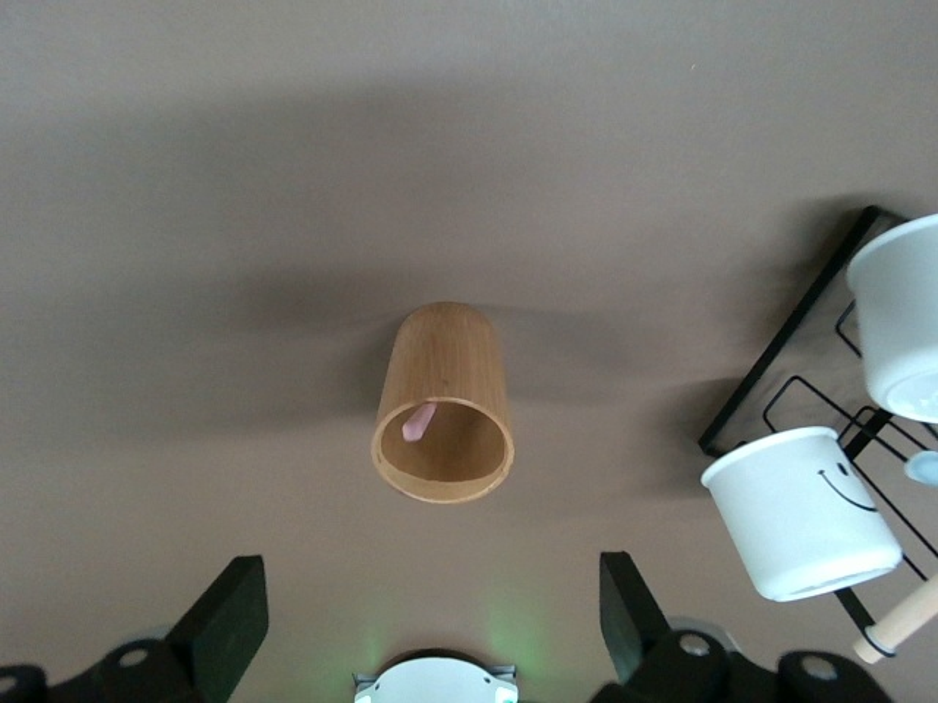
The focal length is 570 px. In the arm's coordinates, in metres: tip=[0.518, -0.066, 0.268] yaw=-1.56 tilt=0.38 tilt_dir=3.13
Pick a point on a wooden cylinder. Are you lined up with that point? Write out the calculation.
Wooden cylinder: pixel (444, 365)
Where the gripper would land: (456, 254)
Error right in the picture ~ -0.005 m
Error up in the picture ~ -0.040 m
Picture right, in the arm's axes = (cos(yaw), sin(yaw)) = (cos(-1.56), sin(-1.56)) = (0.011, -1.000)
Picture up, in the arm's axes = (-sin(yaw), cos(yaw)) = (1.000, 0.011)
Move = error right * picture right + error up * picture up = -0.005 * (0.011, -1.000) + (-0.040) * (1.000, 0.011) = (-0.040, 0.005) m
Target = tip + move = (0.518, -0.066) + (-0.040, 0.005) = (0.478, -0.061) m
Length of the move = sqrt((-0.040)**2 + 0.005**2) = 0.040 m
Lined up (within 0.02 m)? 0.040 >= 0.02, so no
